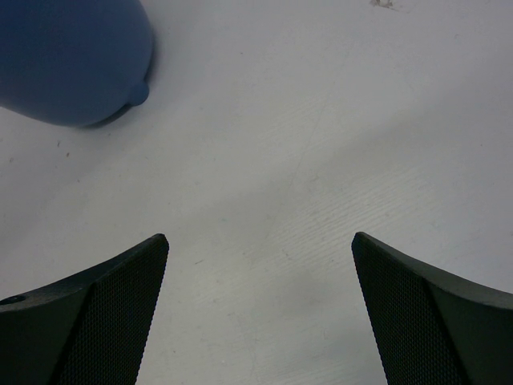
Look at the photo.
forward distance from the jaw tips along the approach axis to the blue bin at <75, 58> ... 22.0 centimetres
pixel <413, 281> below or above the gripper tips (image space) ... below
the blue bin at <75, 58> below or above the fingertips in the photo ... above
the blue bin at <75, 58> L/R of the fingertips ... left
